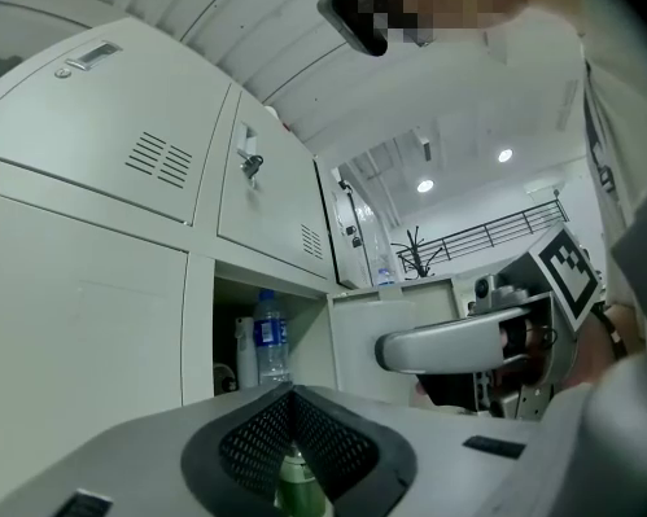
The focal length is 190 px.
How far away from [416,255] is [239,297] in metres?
1.408

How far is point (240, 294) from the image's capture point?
374 millimetres

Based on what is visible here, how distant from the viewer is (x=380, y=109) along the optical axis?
1.289m

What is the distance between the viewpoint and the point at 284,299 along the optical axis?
45.4cm

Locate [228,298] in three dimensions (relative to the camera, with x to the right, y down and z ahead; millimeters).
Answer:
(-203, 85, 383)

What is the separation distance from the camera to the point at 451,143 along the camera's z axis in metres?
3.825

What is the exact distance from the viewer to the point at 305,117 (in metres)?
1.401

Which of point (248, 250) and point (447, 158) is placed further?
point (447, 158)

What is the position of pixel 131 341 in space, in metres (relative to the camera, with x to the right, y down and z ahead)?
(-0.137, 0.057, 0.093)

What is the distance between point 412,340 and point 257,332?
0.965 ft

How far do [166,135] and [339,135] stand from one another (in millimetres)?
1529

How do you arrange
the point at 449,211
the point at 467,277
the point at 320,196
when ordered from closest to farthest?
1. the point at 320,196
2. the point at 467,277
3. the point at 449,211

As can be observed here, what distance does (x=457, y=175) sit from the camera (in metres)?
4.642

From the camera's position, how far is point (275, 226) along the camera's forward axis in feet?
0.997

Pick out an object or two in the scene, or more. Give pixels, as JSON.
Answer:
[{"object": "green bottle", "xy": [297, 487]}]

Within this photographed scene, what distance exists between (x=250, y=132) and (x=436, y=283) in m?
0.458

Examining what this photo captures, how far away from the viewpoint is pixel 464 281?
15.772 ft

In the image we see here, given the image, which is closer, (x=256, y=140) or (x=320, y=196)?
(x=256, y=140)
